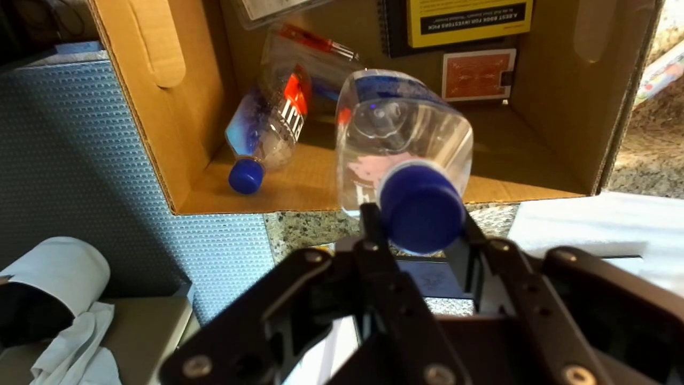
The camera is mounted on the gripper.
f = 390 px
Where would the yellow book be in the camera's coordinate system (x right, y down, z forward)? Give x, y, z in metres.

(0.123, -0.204, 0.466)

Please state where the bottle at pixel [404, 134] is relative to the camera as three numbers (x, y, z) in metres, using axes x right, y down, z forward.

(0.028, -0.028, 0.185)

